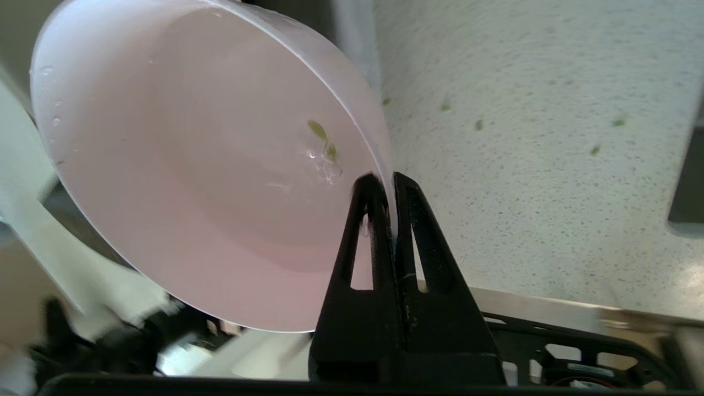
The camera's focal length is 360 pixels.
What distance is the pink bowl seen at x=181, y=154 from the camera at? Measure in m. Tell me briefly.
About 0.173 meters.
